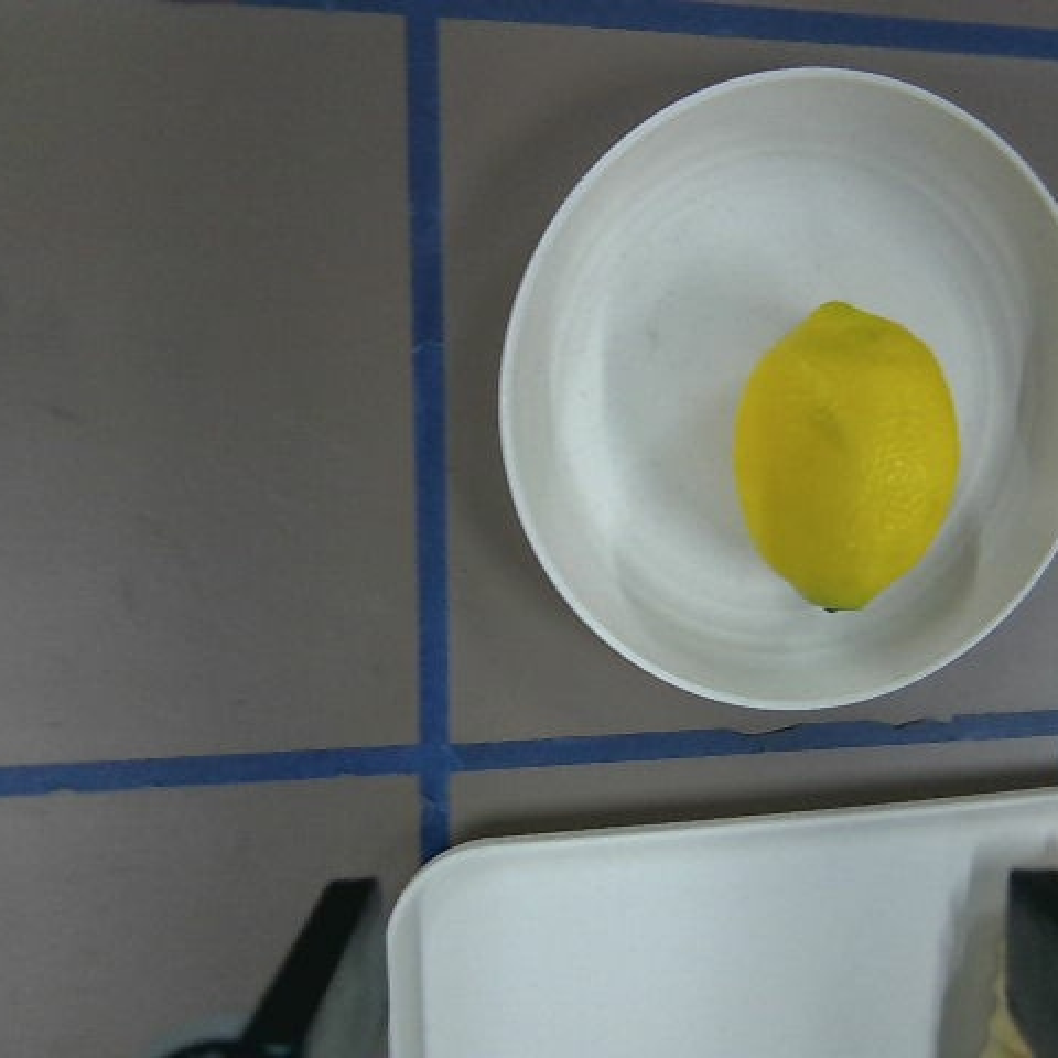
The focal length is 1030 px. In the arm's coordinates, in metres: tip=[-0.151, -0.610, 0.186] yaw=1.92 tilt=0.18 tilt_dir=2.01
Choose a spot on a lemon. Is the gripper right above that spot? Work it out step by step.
Lemon: pixel (845, 419)
Spot straight below the gripper: (550, 650)
Gap right in the image ≈ 0.075 m
Gap up in the image ≈ 0.075 m
Image right, in the arm's axes = (cos(yaw), sin(yaw)) = (cos(1.92), sin(1.92)) = (-0.342, 0.940)
Image up, in the arm's axes = (-sin(yaw), cos(yaw)) = (-0.940, -0.342)
Move = gap right · image right + gap up · image up = 0.075 · (-0.342, 0.940) + 0.075 · (-0.940, -0.342) = (-0.096, 0.045) m
New position = tip + move = (-0.151, -0.610) + (-0.096, 0.045) = (-0.247, -0.565) m
Distance to move = √((-0.096)² + 0.045²) = 0.106 m
Lined up (within 0.02 m)? 0.106 ≥ 0.02, so no
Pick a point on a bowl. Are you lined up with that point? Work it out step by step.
Bowl: pixel (781, 192)
Spot straight below the gripper: (550, 650)
Gap right in the image ≈ 0.077 m
Gap up in the image ≈ 0.148 m
Image right, in the arm's axes = (cos(yaw), sin(yaw)) = (cos(1.92), sin(1.92)) = (-0.342, 0.940)
Image up, in the arm's axes = (-sin(yaw), cos(yaw)) = (-0.940, -0.342)
Move = gap right · image right + gap up · image up = 0.077 · (-0.342, 0.940) + 0.148 · (-0.940, -0.342) = (-0.165, 0.022) m
New position = tip + move = (-0.151, -0.610) + (-0.165, 0.022) = (-0.316, -0.588) m
Distance to move = √((-0.165)² + 0.022²) = 0.166 m
Lined up (within 0.02 m)? 0.166 ≥ 0.02, so no
